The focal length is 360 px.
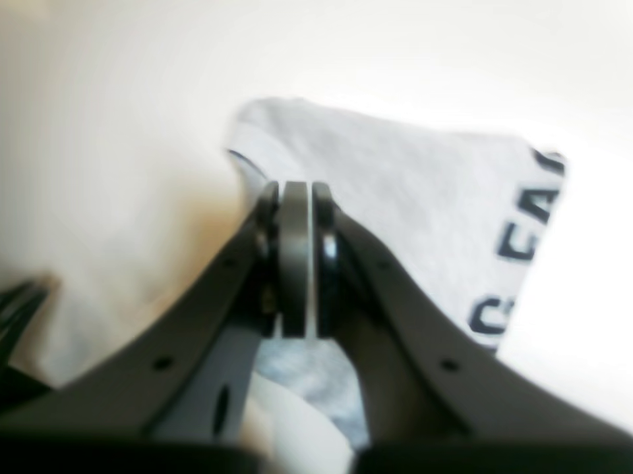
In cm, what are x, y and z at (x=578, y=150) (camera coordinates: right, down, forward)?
(15.1, -5.0, 21.3)

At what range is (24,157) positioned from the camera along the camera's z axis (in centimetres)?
35.6

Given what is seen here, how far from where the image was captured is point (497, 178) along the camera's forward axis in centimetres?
22.5

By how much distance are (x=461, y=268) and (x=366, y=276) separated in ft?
0.557

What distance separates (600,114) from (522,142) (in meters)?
0.042

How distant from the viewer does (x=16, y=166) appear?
0.360 m

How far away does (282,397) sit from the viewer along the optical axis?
273 mm

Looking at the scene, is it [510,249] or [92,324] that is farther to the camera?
[92,324]

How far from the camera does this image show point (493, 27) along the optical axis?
0.750 ft

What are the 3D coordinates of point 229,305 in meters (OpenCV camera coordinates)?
(-0.017, 0.014, 0.071)

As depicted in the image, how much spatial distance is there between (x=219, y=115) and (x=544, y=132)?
22.6 centimetres

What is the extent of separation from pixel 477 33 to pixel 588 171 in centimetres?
10.8

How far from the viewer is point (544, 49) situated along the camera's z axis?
0.220 meters

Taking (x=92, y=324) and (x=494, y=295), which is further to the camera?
(x=92, y=324)

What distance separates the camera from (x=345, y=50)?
0.840 feet

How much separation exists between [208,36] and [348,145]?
0.153m

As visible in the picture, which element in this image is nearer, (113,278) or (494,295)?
(494,295)

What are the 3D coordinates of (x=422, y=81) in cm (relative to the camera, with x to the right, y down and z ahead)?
(6.9, -10.3, 24.0)

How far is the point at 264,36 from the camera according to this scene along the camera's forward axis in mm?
275

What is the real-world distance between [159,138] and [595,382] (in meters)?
0.349

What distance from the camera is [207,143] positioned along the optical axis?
0.289m
